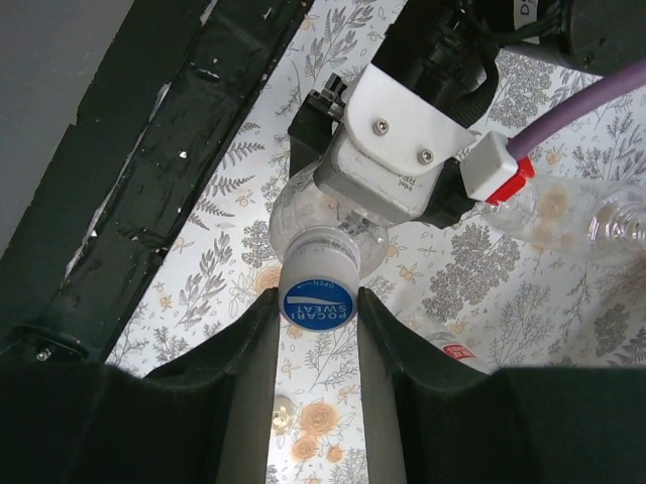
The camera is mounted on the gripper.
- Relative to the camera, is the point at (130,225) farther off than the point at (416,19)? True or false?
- True.
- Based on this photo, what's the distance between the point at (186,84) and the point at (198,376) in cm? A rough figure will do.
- They're about 35 centimetres apart.
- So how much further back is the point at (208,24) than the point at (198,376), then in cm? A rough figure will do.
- Around 28 centimetres, I think.
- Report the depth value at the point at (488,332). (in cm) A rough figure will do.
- About 47 centimetres.
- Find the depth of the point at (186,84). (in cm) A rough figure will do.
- Depth: 36 centimetres.
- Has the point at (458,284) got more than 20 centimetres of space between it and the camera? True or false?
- True.
